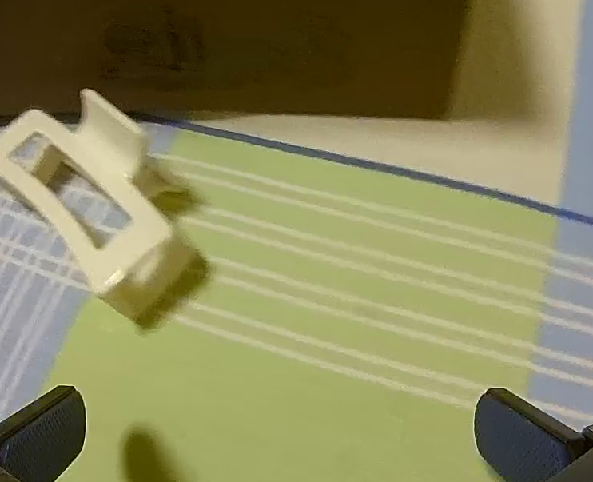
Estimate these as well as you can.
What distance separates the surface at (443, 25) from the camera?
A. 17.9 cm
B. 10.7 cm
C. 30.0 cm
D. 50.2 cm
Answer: A.
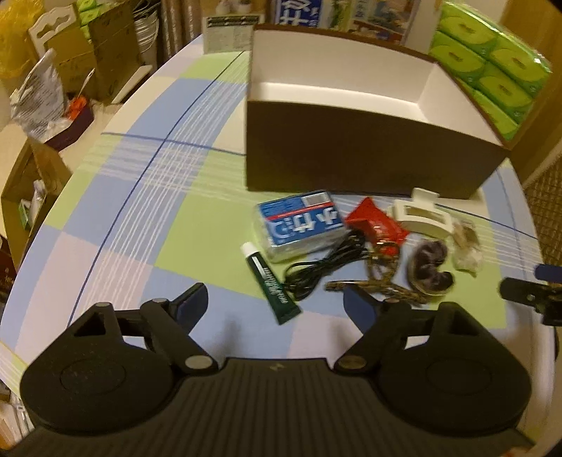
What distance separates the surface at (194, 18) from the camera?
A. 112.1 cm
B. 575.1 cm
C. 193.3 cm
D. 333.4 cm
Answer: A.
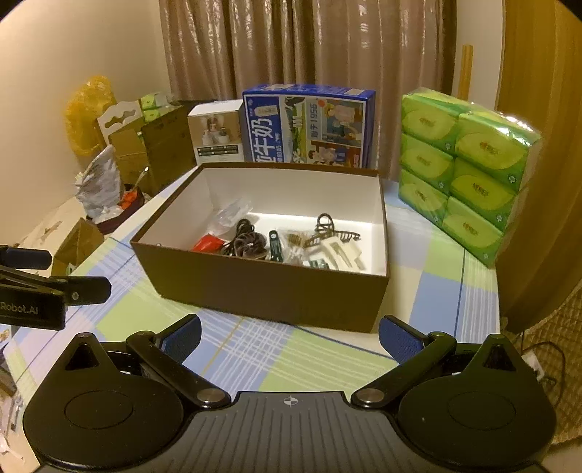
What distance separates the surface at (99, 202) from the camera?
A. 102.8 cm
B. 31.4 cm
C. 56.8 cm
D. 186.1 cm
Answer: A.
